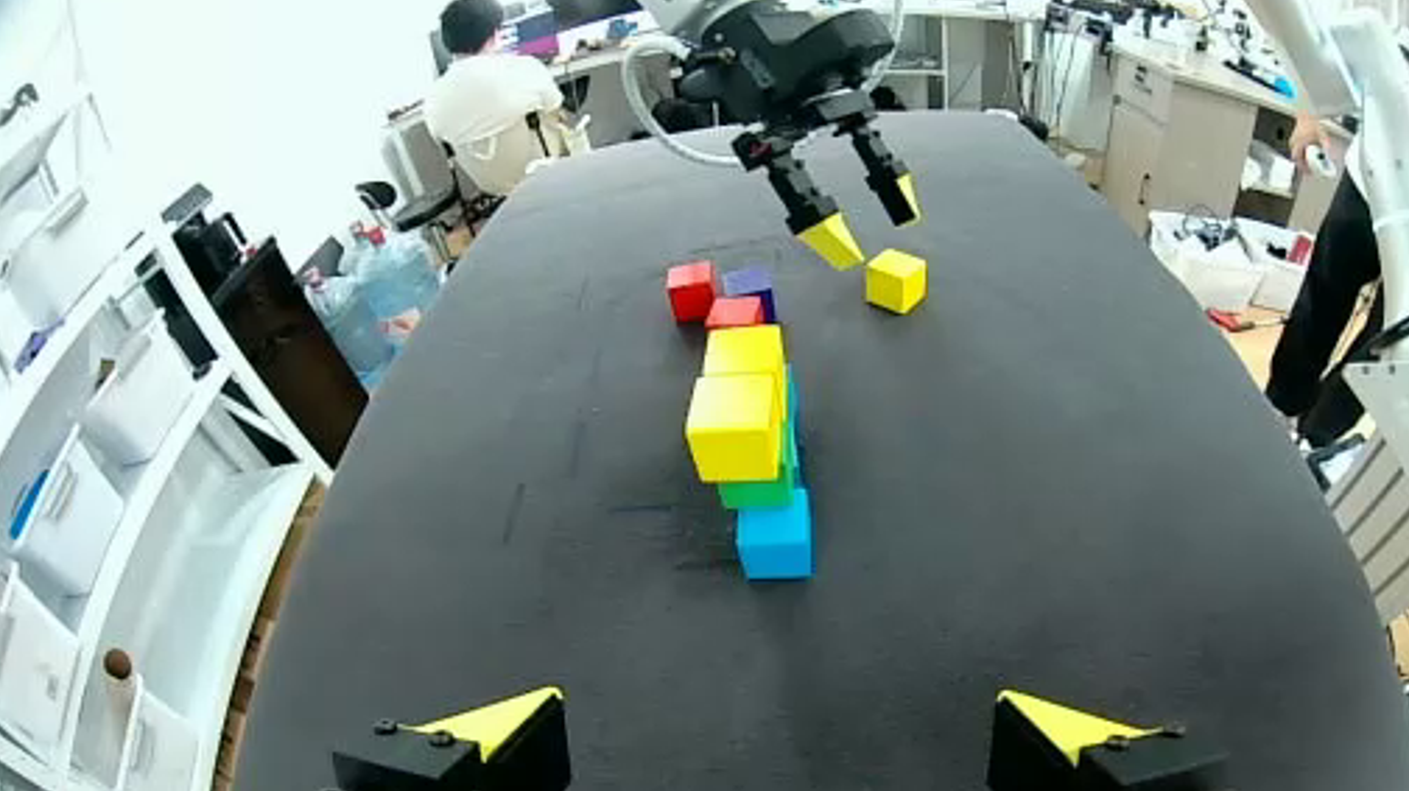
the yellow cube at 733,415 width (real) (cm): 3
